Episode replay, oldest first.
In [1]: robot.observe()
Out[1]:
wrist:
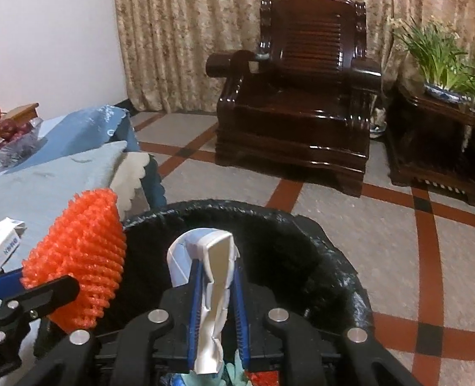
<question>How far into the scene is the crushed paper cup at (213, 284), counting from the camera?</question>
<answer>around 10.9 centimetres</answer>
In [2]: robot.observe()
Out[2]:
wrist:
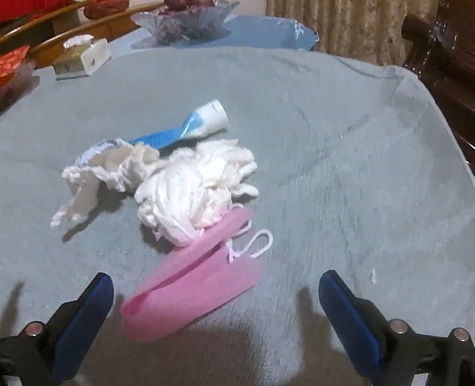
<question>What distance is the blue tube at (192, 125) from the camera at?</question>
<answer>around 21.5 centimetres</answer>
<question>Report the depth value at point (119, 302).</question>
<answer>around 13.1 centimetres</answer>
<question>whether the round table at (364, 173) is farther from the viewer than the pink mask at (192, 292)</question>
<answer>yep</answer>
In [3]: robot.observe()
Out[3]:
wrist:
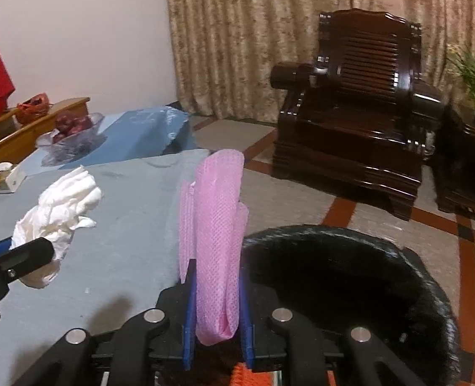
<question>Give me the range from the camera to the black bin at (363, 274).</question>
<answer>around 30.3 centimetres</answer>
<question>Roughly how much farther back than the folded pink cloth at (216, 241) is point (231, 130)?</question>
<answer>around 204.1 centimetres</answer>
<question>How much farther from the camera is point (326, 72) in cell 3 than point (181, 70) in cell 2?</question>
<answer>112.4 centimetres</answer>
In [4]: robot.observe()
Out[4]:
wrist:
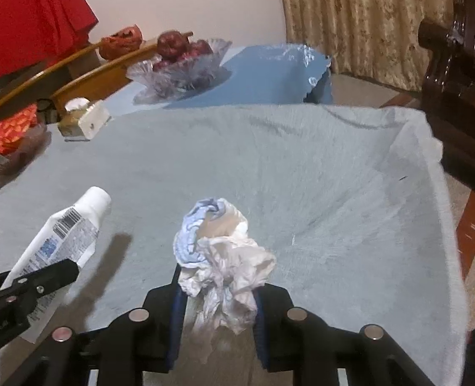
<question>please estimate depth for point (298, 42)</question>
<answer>around 205.5 centimetres</answer>
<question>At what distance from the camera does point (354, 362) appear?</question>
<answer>around 6.2 centimetres</answer>
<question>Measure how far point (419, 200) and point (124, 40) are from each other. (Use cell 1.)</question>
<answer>around 278.7 centimetres</answer>
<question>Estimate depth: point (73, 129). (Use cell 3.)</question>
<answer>around 69.9 centimetres</answer>
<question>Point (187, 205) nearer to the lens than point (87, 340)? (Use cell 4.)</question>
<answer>nope</answer>
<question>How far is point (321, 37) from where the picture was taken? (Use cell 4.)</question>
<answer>around 184.3 centimetres</answer>
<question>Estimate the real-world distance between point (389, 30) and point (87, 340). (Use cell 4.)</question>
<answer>around 213.5 centimetres</answer>
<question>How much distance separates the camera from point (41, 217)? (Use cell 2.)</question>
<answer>around 17.6 centimetres</answer>
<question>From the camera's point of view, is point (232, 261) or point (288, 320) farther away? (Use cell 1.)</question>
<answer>point (232, 261)</answer>
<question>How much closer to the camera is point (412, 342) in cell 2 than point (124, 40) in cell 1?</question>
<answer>205.0 centimetres</answer>
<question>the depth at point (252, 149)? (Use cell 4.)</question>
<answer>around 31.5 centimetres</answer>
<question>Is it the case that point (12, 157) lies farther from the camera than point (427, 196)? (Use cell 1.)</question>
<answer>nope</answer>
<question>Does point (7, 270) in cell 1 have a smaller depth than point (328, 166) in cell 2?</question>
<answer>nope</answer>
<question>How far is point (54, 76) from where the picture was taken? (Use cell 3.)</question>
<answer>around 141.5 centimetres</answer>
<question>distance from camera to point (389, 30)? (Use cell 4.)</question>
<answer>around 136.0 centimetres</answer>
